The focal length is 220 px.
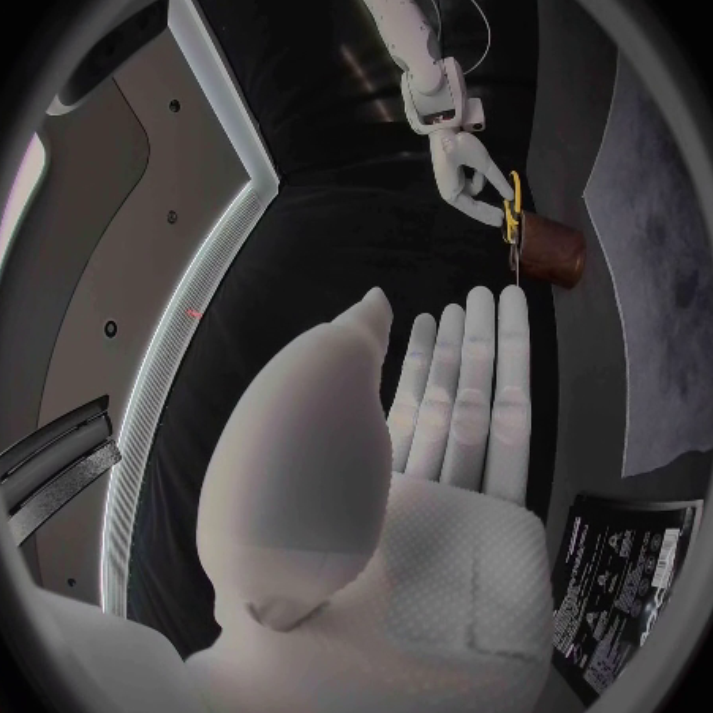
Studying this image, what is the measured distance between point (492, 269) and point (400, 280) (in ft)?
1.23

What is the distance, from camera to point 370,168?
1158mm

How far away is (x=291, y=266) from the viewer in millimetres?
1051

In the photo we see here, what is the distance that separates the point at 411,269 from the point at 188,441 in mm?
1232

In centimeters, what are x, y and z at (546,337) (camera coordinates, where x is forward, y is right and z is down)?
(54.3, 63.2, -5.6)

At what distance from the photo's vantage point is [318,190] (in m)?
1.28

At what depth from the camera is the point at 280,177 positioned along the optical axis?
140.9cm

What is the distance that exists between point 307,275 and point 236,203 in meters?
0.82

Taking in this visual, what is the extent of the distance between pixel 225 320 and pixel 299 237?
1.849 ft

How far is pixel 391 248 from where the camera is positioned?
88.5cm

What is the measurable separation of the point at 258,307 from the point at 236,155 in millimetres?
929

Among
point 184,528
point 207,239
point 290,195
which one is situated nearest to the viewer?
point 184,528

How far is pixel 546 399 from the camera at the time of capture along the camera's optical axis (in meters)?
0.48

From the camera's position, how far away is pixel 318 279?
95.1 centimetres

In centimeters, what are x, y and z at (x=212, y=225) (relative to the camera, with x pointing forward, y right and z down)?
(110.3, -92.5, -68.6)

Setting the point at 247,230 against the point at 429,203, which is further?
the point at 247,230

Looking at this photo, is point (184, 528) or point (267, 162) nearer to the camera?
point (184, 528)

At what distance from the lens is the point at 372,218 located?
995 millimetres

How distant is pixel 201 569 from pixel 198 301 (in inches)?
47.10

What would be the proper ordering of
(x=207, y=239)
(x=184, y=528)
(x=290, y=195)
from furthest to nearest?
(x=290, y=195) → (x=207, y=239) → (x=184, y=528)

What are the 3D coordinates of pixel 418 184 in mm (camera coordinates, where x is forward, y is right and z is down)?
(982, 328, -742)

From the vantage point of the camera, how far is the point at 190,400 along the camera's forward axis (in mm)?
937

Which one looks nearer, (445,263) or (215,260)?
(445,263)
